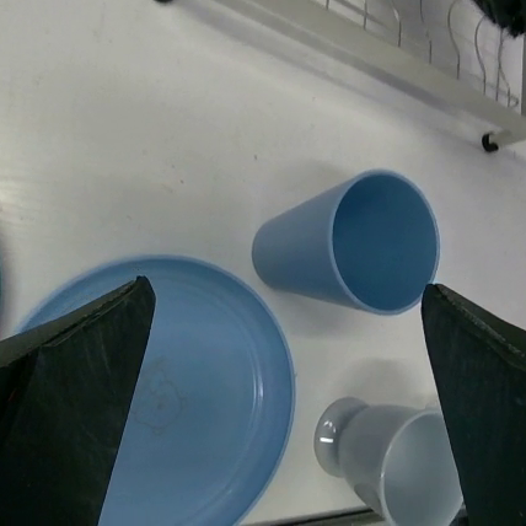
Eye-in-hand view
Operator: The blue plate at (207, 428) doesn't move. Which way, right or left, does the blue tumbler need to travel in the image to reach it?
Robot: left
Operator: For reaching the blue plate at (207, 428), does the blue tumbler go up or down in the picture?
Robot: down
Operator: Robot gripper fingers open to 4.3 inches: is the blue tumbler too wide to fit between them?
Robot: no
